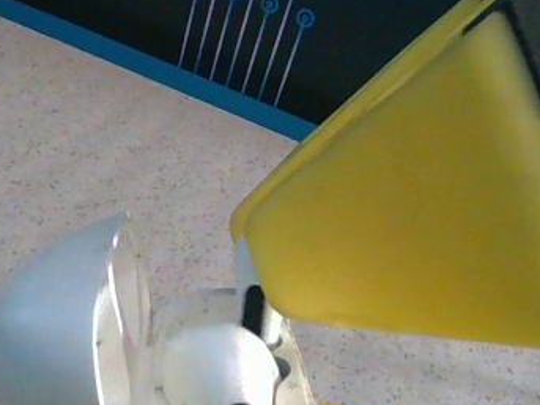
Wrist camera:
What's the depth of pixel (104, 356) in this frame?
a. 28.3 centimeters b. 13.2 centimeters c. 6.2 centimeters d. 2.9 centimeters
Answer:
c.
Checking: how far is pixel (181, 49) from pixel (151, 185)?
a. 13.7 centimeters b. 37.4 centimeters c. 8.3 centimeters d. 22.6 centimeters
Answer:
d.
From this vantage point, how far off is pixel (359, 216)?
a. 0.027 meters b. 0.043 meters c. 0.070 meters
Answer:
c.
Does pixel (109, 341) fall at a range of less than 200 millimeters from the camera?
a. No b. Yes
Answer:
b.
